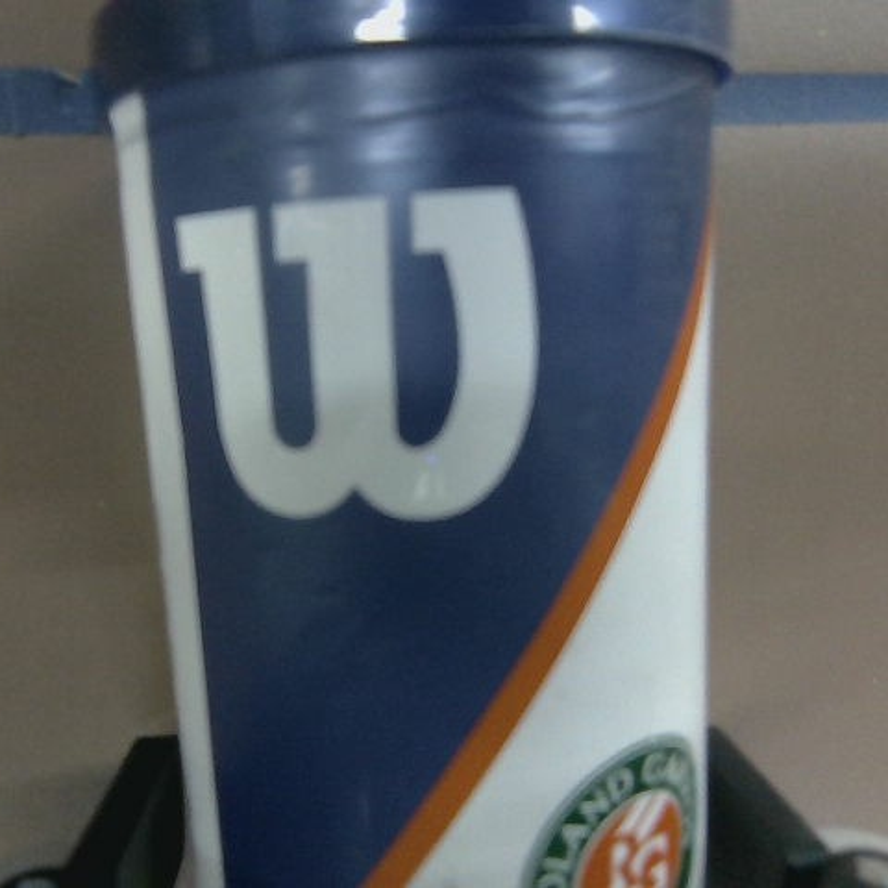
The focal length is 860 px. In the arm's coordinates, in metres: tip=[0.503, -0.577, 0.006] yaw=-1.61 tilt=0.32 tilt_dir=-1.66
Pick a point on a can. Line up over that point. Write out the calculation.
Can: pixel (419, 217)
Spot straight below the gripper: (400, 728)
Offset right in the image ~ -0.019 m (as if seen from straight overhead; perspective puts the point's pixel right of the landing spot)
Offset up in the image ~ 0.090 m
Image right, in the arm's axes = (cos(yaw), sin(yaw)) = (cos(-1.61), sin(-1.61)) = (-0.039, -0.999)
Image up, in the arm's axes = (-sin(yaw), cos(yaw)) = (0.999, -0.039)
Move = offset right * image right + offset up * image up = -0.019 * (-0.039, -0.999) + 0.090 * (0.999, -0.039) = (0.091, 0.015) m
New position = tip + move = (0.503, -0.577) + (0.091, 0.015) = (0.594, -0.562) m
Length of the move = sqrt(0.091**2 + 0.015**2) = 0.092 m
Lined up already (within 0.02 m)? 0.092 >= 0.02, so no
